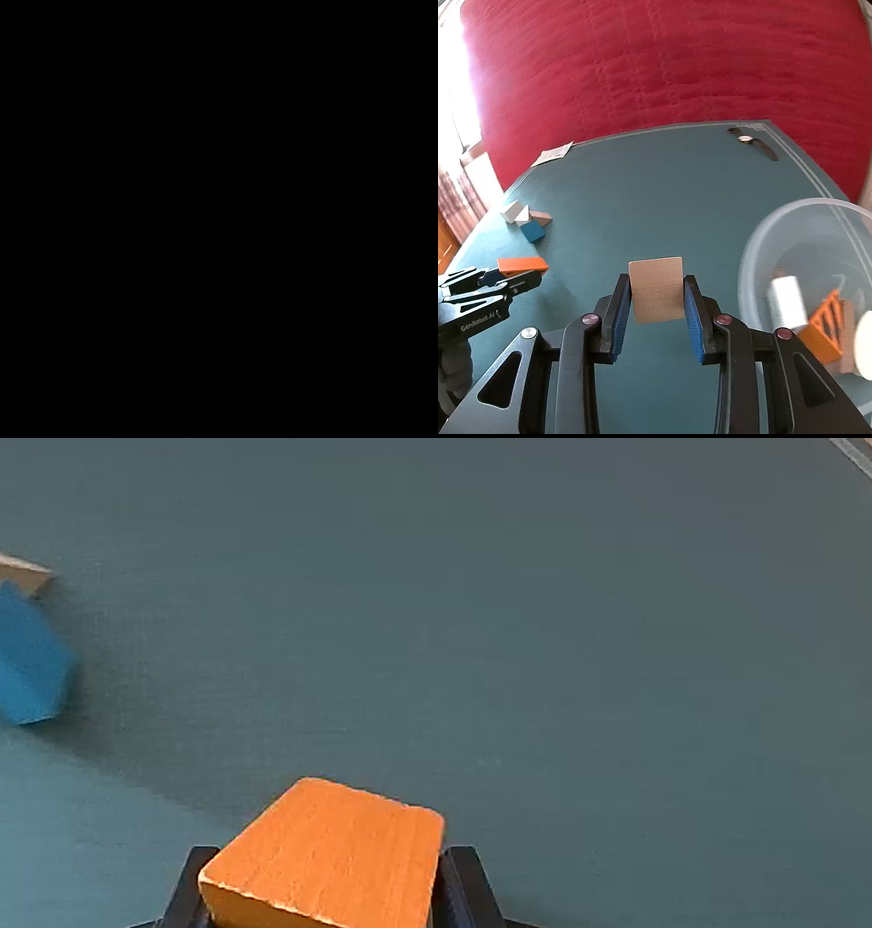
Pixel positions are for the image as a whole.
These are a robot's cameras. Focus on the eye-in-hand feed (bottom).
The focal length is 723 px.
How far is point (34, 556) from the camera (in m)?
0.214
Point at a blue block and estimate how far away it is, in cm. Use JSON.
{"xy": [11, 654], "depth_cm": 15.5}
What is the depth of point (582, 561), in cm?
23.7
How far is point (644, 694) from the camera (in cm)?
19.8
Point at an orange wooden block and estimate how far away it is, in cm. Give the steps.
Position in the image: (328, 891)
Edges: (218, 852), (428, 919)
Apparent span = √((428 − 218)² + (919 − 852)²) = 220 px
True span ≈ 3.0 cm
Distance = focal length × true span / apparent span = 723 × 3.0 / 220 = 9.9 cm
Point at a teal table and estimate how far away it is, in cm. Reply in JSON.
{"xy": [453, 559], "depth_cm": 23.1}
